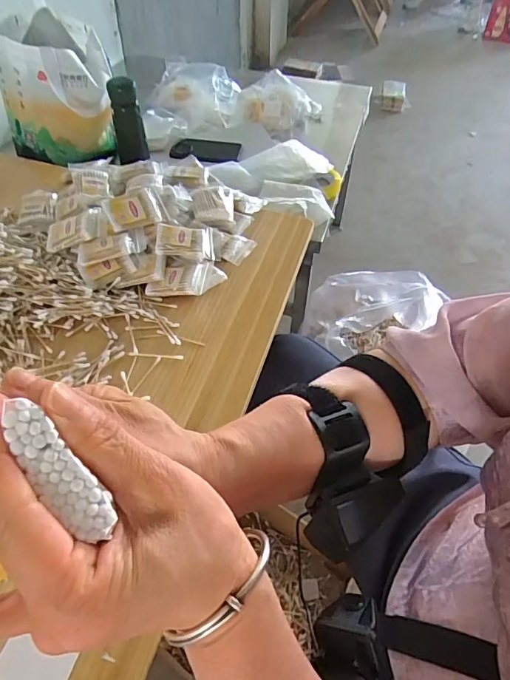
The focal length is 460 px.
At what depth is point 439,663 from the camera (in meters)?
0.306

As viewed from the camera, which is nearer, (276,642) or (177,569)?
(177,569)

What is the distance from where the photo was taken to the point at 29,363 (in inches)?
23.25

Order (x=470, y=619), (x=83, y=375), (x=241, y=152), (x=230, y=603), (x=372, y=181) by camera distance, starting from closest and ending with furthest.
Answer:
1. (x=230, y=603)
2. (x=470, y=619)
3. (x=83, y=375)
4. (x=241, y=152)
5. (x=372, y=181)

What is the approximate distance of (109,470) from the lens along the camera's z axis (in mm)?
174

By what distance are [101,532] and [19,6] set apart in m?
1.085

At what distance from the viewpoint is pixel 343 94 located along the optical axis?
4.128 ft

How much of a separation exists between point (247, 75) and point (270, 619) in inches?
58.01

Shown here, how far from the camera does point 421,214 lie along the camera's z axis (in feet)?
5.458

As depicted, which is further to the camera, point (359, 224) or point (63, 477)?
point (359, 224)

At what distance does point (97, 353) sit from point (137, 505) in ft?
1.595

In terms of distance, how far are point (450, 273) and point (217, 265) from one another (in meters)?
1.017

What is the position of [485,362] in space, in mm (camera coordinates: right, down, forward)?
(153, 15, 304)

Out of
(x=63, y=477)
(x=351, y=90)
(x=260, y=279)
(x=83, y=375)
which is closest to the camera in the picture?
(x=63, y=477)

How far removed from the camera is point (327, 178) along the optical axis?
0.982m

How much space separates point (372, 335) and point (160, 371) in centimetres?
65.2

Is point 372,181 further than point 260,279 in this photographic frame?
Yes

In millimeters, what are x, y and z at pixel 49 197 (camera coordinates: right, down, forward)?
(-346, -240, 772)

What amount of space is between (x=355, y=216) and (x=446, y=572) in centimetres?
141.2

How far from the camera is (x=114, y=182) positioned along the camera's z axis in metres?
0.767

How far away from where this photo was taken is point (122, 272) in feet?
2.175

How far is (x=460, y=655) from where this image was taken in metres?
0.298

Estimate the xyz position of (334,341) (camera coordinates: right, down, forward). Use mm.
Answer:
(158, 2, 914)
